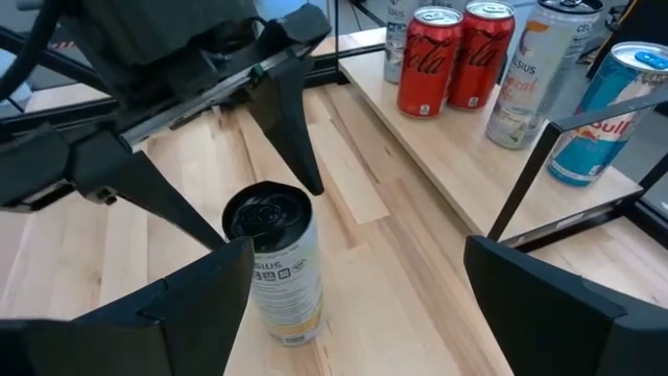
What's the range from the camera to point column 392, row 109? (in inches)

About 19 inches.

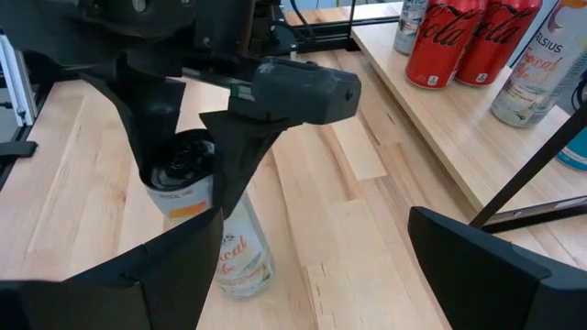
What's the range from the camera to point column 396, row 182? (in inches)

About 15 inches.

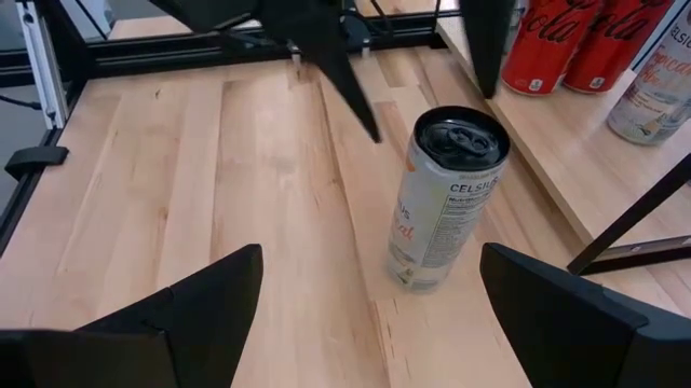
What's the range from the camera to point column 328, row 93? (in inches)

About 19 inches.

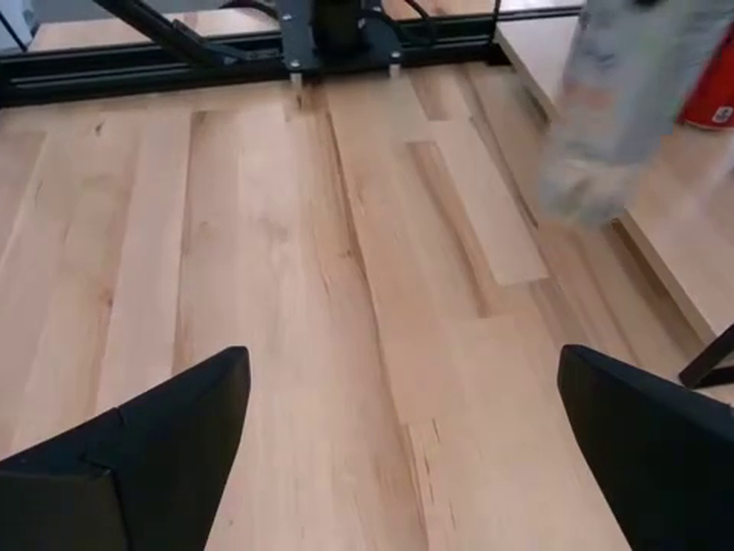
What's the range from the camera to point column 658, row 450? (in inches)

About 3 inches.

